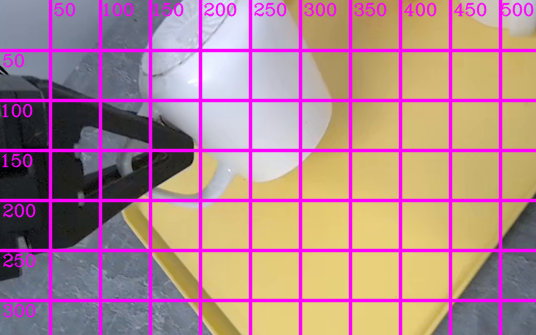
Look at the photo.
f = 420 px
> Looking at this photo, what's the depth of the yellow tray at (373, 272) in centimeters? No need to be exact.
About 26 centimetres
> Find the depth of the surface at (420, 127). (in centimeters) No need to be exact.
About 29 centimetres
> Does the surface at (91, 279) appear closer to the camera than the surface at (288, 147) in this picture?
No
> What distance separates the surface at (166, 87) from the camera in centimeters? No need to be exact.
About 22 centimetres
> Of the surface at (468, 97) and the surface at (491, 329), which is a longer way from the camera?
The surface at (468, 97)
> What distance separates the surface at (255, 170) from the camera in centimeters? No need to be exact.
About 25 centimetres
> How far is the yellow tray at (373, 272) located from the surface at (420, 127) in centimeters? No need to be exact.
About 10 centimetres
